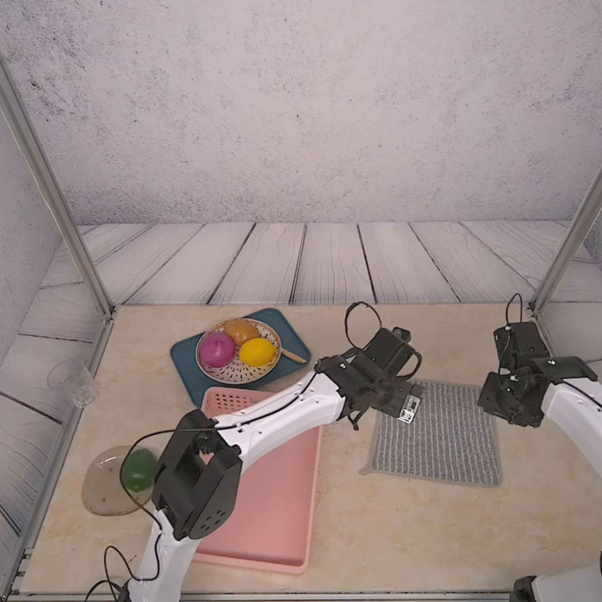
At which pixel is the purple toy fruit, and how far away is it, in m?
(216, 349), 1.057 m
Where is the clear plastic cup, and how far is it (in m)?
(73, 377), 1.048 m
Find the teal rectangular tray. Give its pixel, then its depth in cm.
(288, 339), 115.4 cm
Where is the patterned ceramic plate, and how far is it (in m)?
(238, 372), 1.083 m
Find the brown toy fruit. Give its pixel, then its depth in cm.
(241, 331), 111.0 cm
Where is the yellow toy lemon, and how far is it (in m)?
(259, 351), 1.080 m
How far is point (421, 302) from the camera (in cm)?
126.3
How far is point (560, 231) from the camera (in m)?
1.097
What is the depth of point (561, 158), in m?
0.965
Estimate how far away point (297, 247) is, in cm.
113.5
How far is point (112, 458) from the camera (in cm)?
94.2
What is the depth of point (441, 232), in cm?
110.0
